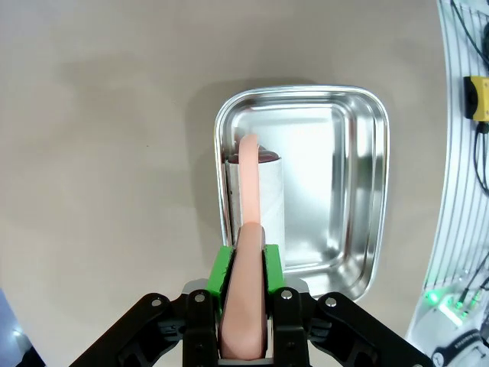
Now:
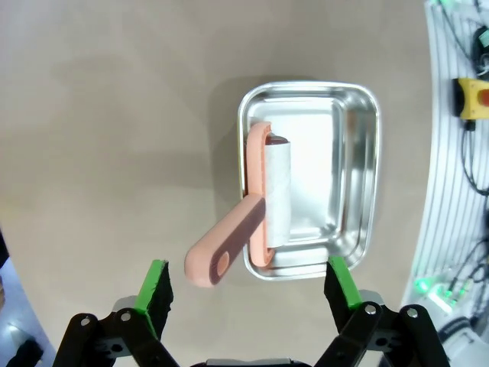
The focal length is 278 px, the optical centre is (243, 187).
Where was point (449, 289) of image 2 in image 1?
[460, 300]
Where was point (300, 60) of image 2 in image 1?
[293, 59]
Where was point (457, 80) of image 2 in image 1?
[469, 78]
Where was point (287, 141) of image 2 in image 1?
[278, 157]
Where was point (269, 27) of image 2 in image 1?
[255, 21]
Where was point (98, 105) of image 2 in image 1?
[67, 119]
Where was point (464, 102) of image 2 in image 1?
[478, 103]
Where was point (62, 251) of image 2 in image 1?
[43, 273]
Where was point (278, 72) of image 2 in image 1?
[267, 73]
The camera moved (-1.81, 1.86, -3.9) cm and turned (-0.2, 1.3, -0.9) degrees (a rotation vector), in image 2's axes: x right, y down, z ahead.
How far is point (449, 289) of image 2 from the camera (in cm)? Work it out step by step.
Same point in image 1: (460, 300)
Lens distortion: too large to triangulate
Depth by eye ≈ 50.1 cm
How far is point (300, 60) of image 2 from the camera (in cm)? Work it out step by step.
Same point in image 1: (293, 59)
Lens distortion: too large to triangulate
Depth by eye ≈ 26.1 cm
